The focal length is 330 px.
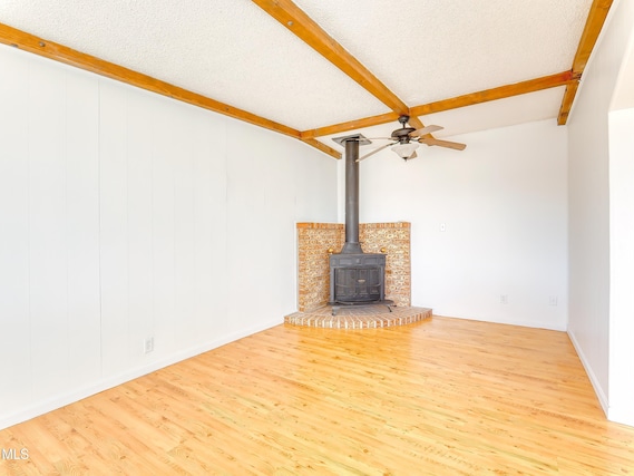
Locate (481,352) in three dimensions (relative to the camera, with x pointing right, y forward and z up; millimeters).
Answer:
(1636, 3363, -1143)

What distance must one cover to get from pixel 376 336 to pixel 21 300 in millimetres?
3251

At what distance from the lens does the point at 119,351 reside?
2693 mm

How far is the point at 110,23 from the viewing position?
80.6 inches

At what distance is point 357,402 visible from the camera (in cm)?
236

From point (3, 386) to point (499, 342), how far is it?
4.29 meters

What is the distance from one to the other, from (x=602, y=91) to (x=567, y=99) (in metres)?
1.29

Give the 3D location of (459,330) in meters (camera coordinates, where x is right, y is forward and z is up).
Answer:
(1.73, 4.12, -1.13)

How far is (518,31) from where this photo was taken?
2326 millimetres

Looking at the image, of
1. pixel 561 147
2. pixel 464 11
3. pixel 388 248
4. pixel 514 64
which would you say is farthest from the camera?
pixel 388 248

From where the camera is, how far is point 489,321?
14.8ft

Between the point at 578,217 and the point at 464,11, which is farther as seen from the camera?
the point at 578,217

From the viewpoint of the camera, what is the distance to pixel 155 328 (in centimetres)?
296

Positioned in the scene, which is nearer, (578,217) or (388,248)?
(578,217)

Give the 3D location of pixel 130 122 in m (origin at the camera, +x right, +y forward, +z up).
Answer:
(-1.58, 2.77, 0.98)

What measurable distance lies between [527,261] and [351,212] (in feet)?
7.71

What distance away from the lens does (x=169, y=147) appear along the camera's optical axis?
121 inches

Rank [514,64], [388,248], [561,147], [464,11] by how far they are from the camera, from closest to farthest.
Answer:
[464,11]
[514,64]
[561,147]
[388,248]

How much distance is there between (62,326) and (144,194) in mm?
1186

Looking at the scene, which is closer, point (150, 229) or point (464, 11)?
point (464, 11)

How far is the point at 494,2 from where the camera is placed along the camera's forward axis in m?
2.03

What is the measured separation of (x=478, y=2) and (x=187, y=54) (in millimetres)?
1981

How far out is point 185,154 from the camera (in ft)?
10.6
